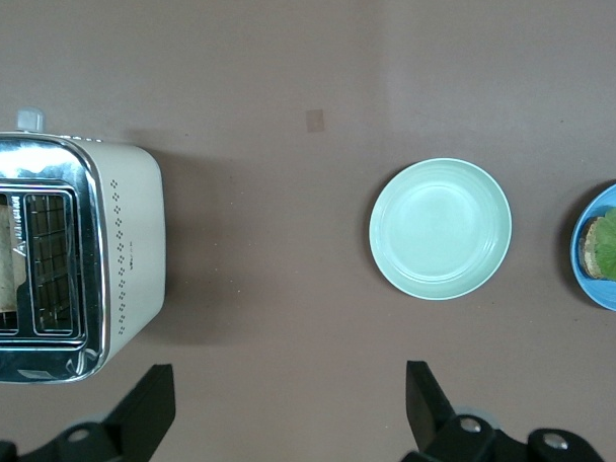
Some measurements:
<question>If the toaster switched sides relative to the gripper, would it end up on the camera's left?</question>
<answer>No.</answer>
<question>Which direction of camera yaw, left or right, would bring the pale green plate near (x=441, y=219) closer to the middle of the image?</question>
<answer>Right.</answer>
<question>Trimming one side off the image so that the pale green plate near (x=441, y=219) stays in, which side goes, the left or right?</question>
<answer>Left.</answer>
